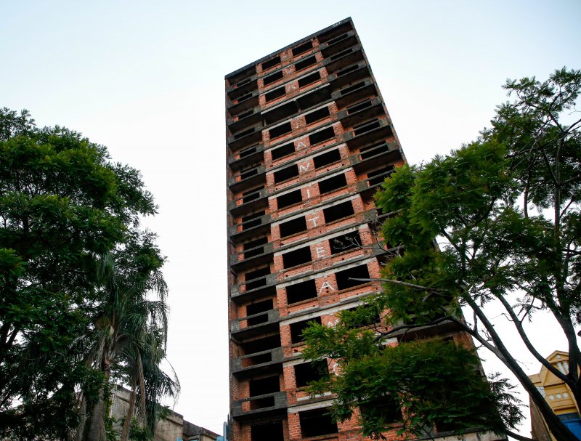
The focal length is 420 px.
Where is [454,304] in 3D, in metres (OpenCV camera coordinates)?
(3.90, 1.98, 9.85)

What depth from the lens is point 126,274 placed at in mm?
17469

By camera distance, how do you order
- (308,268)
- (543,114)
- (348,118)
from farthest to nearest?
(348,118), (308,268), (543,114)

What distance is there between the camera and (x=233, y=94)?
35219mm

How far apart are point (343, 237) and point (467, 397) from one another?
1517cm

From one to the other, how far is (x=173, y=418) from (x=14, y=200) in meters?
19.6

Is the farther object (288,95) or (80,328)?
(288,95)

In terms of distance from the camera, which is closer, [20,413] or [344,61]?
[20,413]

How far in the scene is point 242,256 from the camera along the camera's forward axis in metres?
26.9

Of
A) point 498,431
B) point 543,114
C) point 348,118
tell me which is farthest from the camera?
point 348,118

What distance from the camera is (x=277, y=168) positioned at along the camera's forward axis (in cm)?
2842

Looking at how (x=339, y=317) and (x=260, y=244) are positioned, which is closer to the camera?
(x=339, y=317)

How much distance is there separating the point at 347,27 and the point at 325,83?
6610mm

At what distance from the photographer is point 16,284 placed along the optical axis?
37.1 ft

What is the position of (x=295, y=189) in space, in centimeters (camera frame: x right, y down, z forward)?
(35, -202, 2683)

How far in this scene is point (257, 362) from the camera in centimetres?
2411

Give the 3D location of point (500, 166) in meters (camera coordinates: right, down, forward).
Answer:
(4.82, -1.23, 9.52)

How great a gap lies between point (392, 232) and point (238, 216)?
63.3 ft

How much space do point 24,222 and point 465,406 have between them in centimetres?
1291

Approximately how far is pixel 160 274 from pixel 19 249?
6462 mm

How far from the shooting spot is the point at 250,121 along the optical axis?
32.5 metres

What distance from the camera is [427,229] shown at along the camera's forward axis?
31.4 feet

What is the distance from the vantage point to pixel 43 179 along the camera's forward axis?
13805 millimetres
